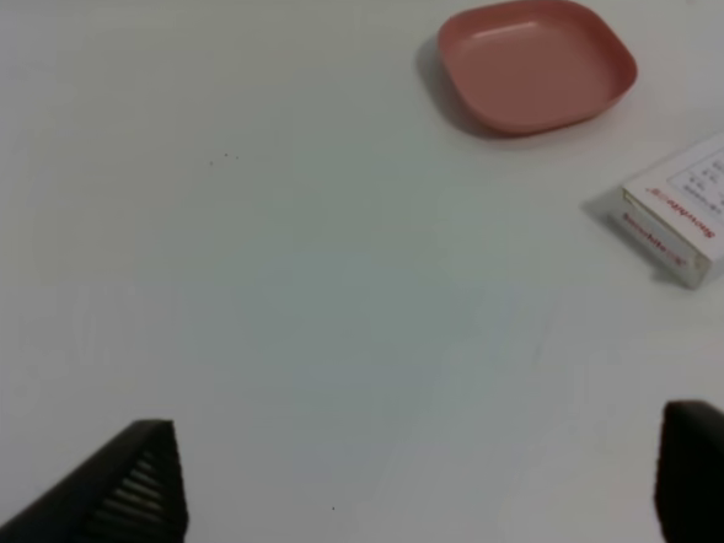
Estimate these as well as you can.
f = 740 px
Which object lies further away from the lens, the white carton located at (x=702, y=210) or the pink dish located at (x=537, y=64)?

the pink dish

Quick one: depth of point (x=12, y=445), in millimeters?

385 millimeters

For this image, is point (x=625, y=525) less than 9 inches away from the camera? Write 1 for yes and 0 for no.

0

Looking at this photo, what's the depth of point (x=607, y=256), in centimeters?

45.6 centimeters

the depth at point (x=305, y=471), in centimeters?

37.3 centimeters

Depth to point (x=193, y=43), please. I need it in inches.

23.6 inches

